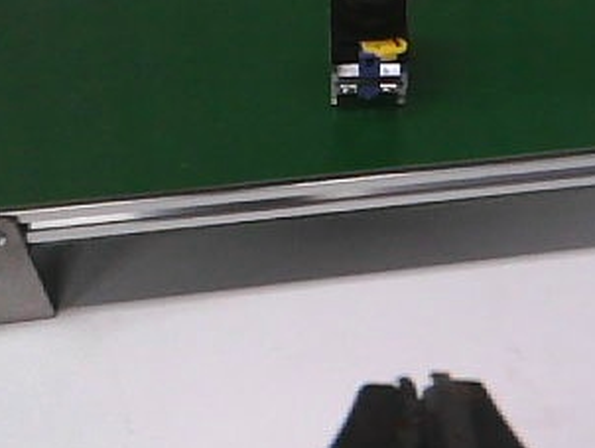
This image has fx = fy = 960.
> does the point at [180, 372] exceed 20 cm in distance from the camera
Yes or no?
yes
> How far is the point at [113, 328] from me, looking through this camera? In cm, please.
Close to 40.4 cm.
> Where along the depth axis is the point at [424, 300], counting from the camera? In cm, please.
About 40.8 cm from the camera.
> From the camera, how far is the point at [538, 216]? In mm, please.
Maybe 432 mm.
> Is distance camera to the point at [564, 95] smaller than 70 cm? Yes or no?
yes
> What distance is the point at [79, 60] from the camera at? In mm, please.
Around 394 mm.
